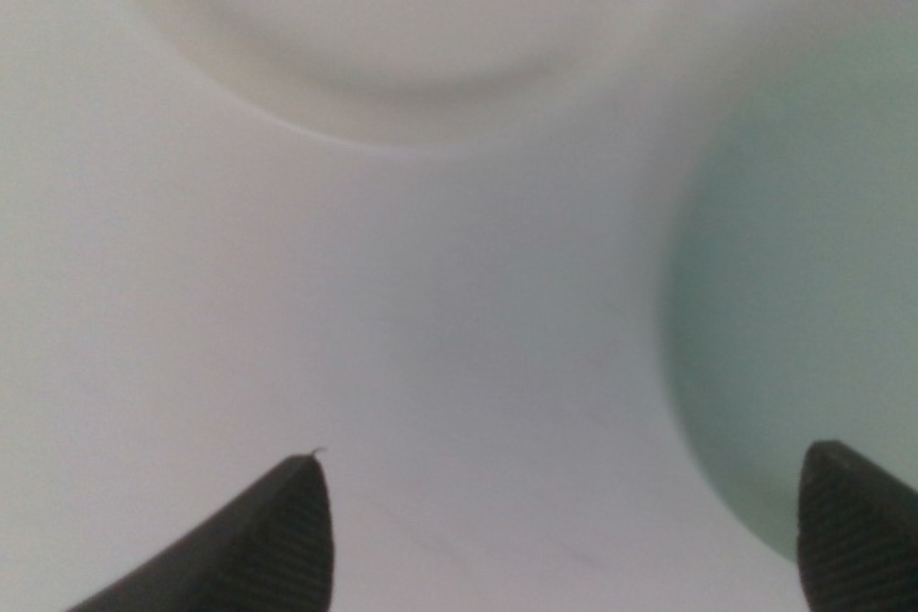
In the gripper's forward direction, the gap from the tips to the green bowl at 883,291 measures 14.9 centimetres.
To center on the green bowl at 883,291, the arm must translate right.
